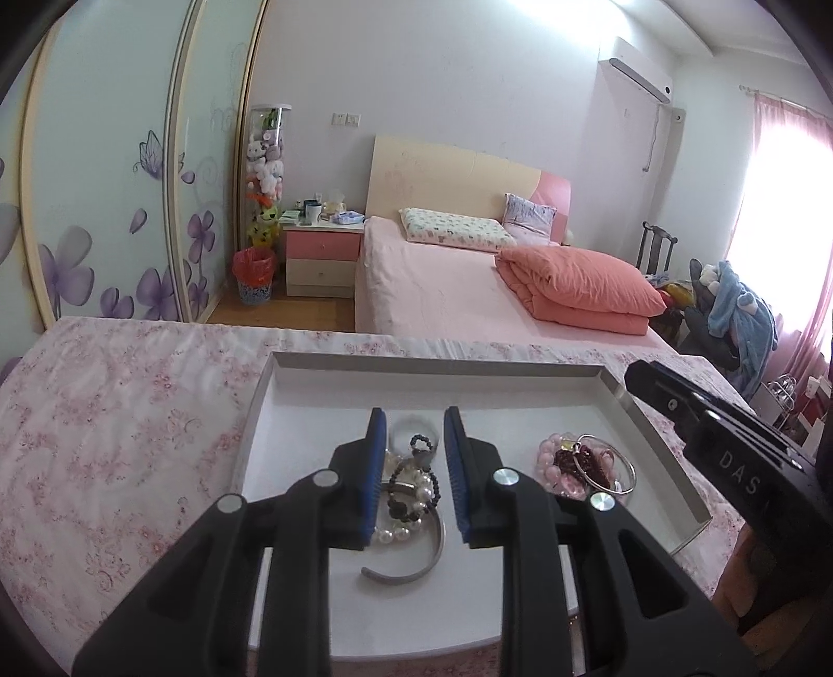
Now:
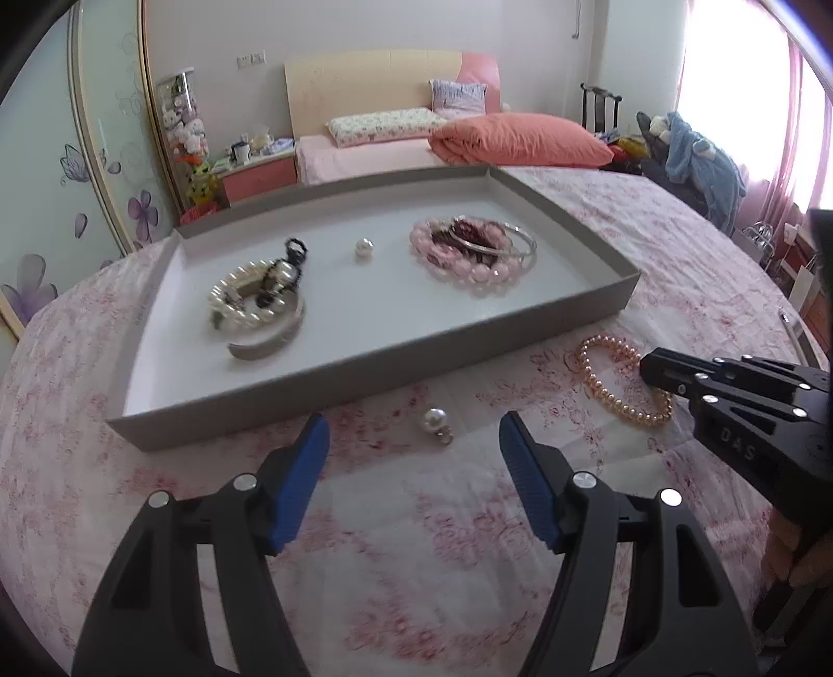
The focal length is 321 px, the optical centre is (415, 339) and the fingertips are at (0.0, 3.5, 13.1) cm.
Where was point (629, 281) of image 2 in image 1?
[702, 526]
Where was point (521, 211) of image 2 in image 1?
[624, 430]
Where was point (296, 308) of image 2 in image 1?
[439, 542]
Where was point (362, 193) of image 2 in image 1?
[482, 378]
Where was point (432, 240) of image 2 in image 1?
[558, 467]
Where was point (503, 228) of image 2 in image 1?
[613, 456]
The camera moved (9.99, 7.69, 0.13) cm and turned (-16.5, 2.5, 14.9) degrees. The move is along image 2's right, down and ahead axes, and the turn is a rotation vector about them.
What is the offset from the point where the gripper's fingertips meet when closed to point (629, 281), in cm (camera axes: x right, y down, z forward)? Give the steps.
In image 1: (702, 526)
Lens distortion: too large to triangulate
Depth by eye ≈ 16.9 cm
Right of the camera ≈ 13.7 cm
Down from the camera ≈ -3.7 cm
Offset = (right, down, depth) - fingertips = (13.7, -3.7, 16.9) - (0.0, 3.5, 13.1) = (13.7, -7.2, 3.8) cm
Between the fingers? no
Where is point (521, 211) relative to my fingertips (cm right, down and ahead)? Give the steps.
In image 1: (624, 430)
Lens distortion: too large to triangulate
Depth by eye ≈ 27.3 cm
Right of the camera ≈ 10.0 cm
Down from the camera ≈ -12.1 cm
Offset = (right, down, depth) - fingertips = (10.0, -12.1, 27.3) - (0.0, 3.5, 13.1) = (10.0, -15.6, 14.2) cm
Between the fingers? no
